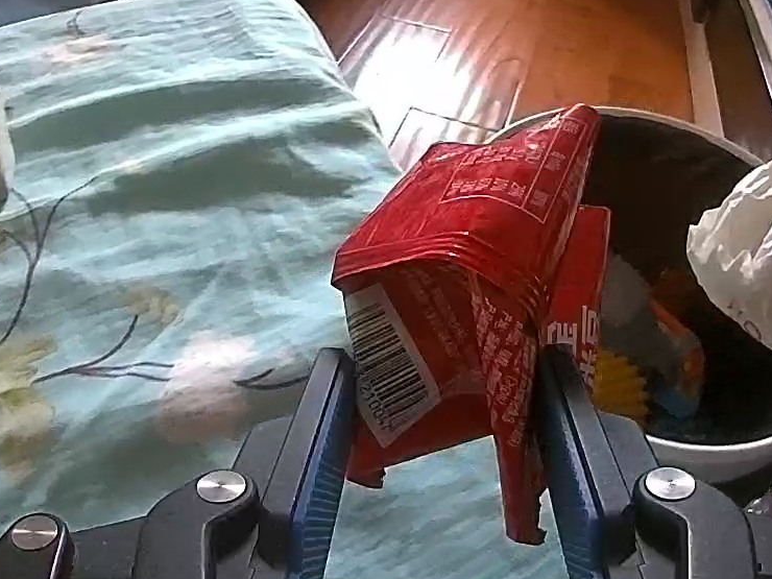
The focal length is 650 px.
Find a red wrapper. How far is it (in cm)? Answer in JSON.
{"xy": [443, 280], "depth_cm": 10.6}
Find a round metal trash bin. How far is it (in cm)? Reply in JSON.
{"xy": [657, 171], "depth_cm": 35.3}
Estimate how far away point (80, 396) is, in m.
0.167
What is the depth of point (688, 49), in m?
1.385
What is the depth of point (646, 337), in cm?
33.6
